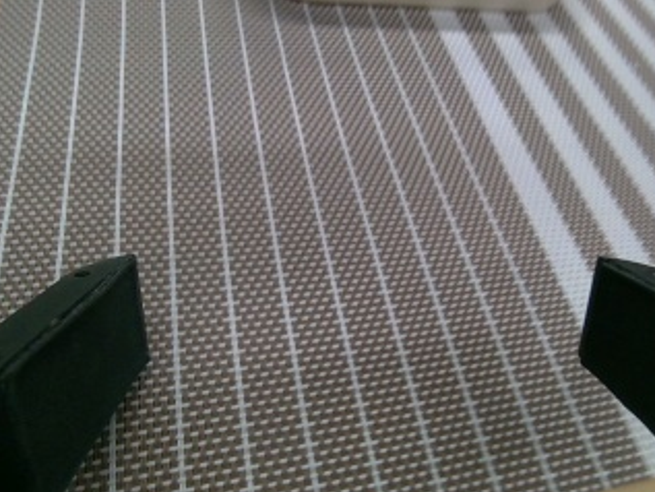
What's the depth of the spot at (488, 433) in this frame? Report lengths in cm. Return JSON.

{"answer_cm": 10.1}

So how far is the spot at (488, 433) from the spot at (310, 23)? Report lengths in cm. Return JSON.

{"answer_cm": 14.4}

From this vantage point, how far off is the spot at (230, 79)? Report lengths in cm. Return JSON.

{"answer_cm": 14.2}

